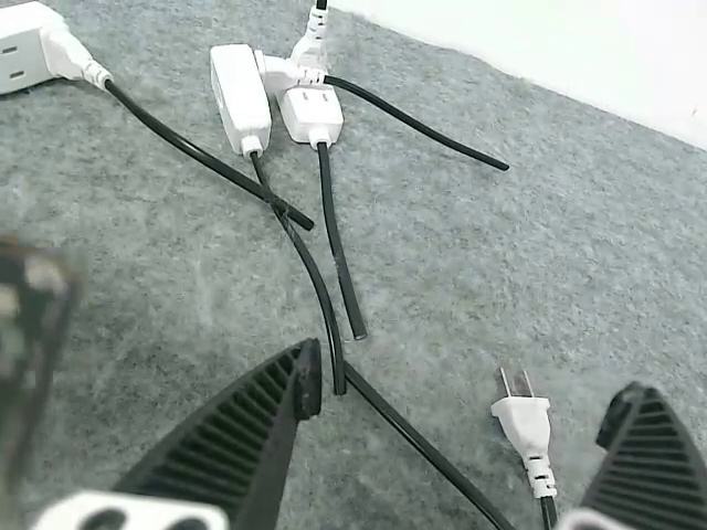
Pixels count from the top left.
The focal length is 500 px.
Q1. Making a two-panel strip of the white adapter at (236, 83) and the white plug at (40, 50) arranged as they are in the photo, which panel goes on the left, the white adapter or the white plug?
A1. the white plug

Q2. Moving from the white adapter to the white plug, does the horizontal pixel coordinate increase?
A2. no

